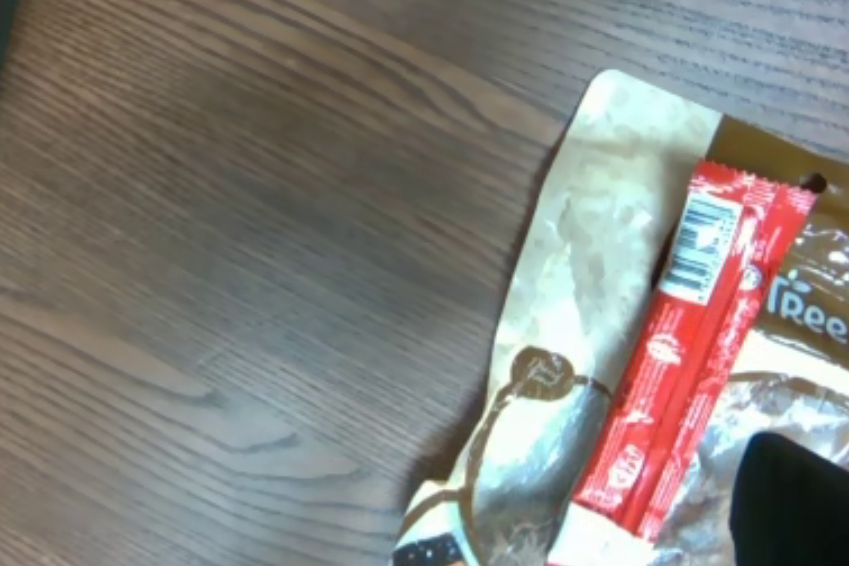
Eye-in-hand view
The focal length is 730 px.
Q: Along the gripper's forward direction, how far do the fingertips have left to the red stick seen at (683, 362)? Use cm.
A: About 11.5 cm.
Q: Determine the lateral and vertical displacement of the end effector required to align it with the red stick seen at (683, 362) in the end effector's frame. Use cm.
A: Go 11.0 cm right and 7.0 cm down.
